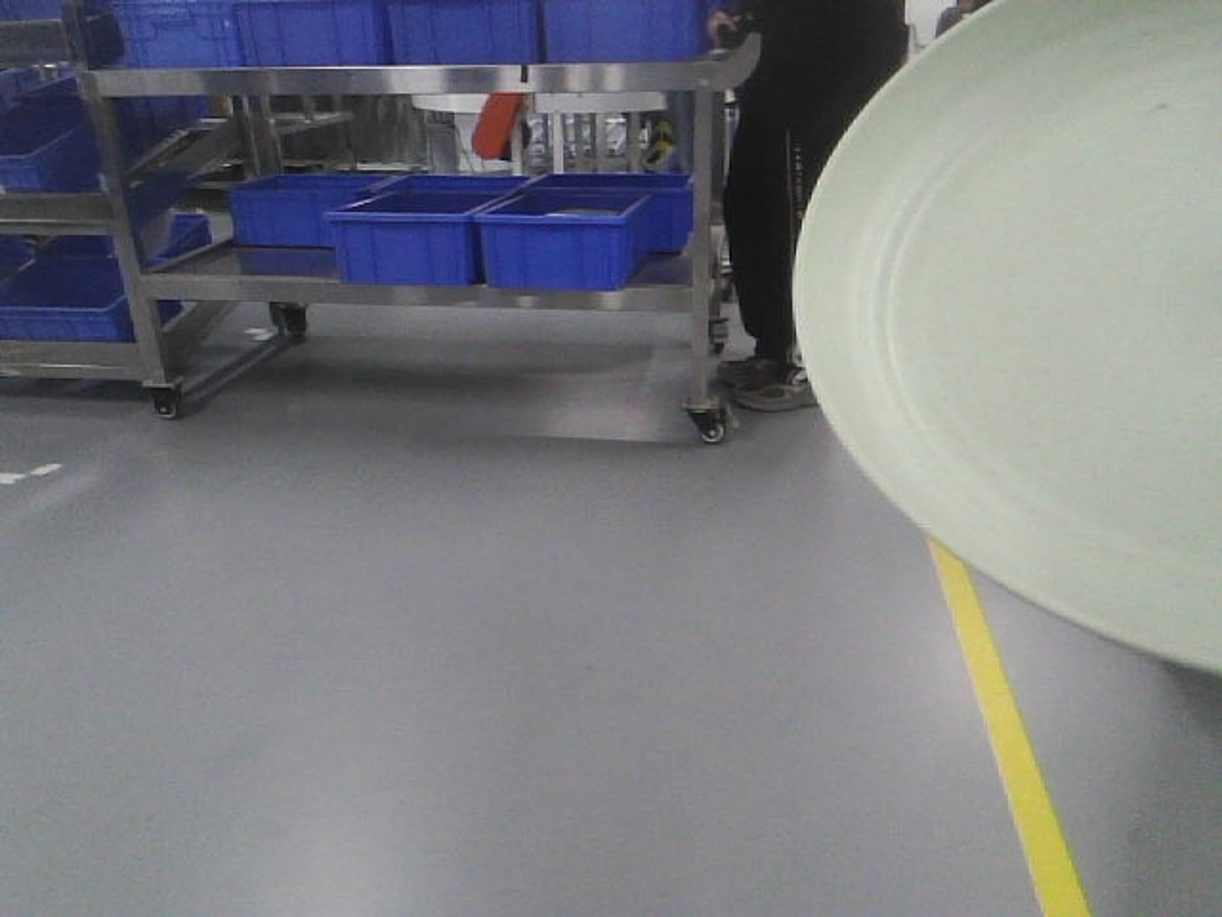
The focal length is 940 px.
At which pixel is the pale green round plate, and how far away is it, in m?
(1009, 264), 0.270 m
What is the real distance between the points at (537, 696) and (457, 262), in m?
1.15
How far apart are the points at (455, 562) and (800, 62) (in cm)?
132.3
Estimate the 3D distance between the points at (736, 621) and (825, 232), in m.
1.43
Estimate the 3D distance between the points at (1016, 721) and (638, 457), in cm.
110.8
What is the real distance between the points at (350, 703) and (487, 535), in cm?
55.0
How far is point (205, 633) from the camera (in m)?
1.67
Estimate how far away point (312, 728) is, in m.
1.43
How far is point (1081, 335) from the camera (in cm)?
25.0
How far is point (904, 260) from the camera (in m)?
0.28
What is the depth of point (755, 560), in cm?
185.1
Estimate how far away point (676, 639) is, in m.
1.61
